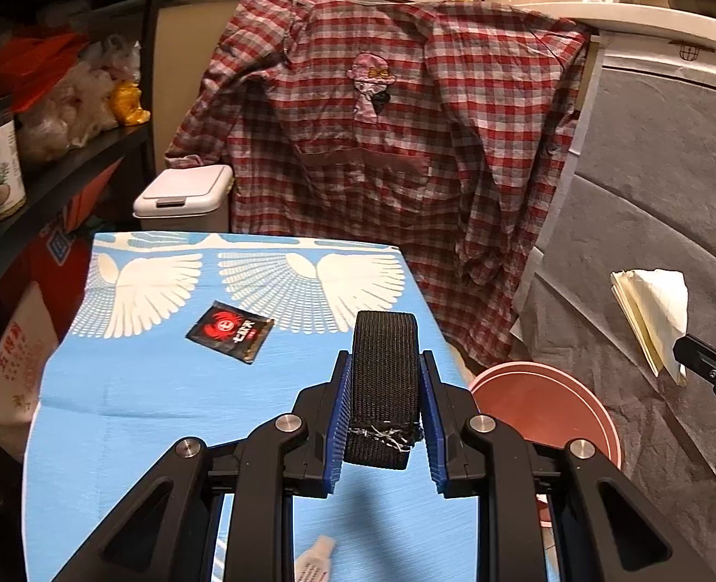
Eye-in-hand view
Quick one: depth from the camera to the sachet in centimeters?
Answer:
36.9 centimetres
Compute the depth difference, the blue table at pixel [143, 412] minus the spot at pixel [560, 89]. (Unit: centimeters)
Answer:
-16.7 centimetres
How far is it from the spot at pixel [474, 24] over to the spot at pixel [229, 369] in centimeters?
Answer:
66.8 centimetres
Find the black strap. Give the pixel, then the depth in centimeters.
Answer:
[385, 385], 11.7 centimetres
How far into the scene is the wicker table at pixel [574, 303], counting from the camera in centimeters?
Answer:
I can't spot any wicker table.
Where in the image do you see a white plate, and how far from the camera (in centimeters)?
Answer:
I don't see a white plate.
